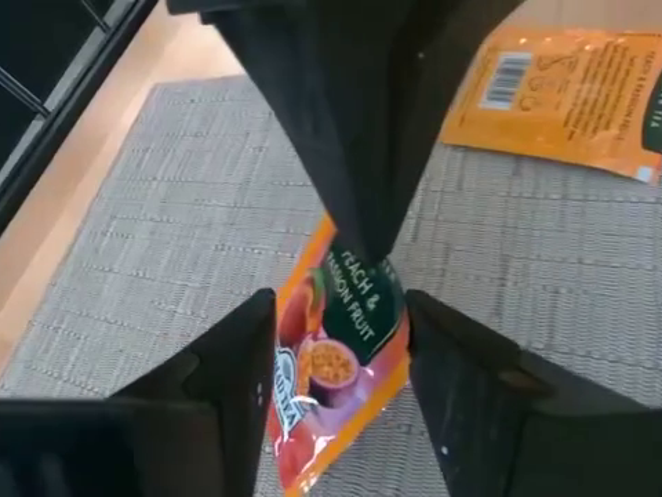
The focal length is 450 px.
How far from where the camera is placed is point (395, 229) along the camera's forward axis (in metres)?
0.120

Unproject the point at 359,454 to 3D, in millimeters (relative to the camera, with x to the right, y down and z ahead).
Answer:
(9, 67, 146)

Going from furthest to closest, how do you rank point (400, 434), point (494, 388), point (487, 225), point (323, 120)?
point (487, 225) → point (400, 434) → point (323, 120) → point (494, 388)

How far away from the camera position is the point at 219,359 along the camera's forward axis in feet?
0.229

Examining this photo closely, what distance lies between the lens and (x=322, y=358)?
0.401 ft

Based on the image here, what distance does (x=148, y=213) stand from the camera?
0.232 m

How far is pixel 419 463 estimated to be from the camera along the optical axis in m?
0.140

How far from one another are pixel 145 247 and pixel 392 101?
6.56 inches

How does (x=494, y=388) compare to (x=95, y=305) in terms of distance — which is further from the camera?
(x=95, y=305)

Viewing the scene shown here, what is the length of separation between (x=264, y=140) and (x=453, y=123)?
9.4cm

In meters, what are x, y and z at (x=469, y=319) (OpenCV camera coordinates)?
(0.027, 0.014, 0.090)

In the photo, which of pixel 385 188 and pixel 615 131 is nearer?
pixel 385 188

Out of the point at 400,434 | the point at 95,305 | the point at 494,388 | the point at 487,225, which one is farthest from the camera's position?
the point at 95,305

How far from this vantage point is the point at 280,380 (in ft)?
0.425

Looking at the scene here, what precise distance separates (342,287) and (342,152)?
0.132 ft

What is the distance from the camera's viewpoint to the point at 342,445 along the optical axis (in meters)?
0.121

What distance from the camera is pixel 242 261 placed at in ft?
0.647

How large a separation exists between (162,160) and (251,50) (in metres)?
0.168

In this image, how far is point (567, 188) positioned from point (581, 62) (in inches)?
2.17

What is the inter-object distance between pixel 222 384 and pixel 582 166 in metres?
0.158

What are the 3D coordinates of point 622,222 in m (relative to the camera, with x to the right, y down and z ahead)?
(0.097, -0.008, 0.155)

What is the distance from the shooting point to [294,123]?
103 mm

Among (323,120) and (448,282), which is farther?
(448,282)
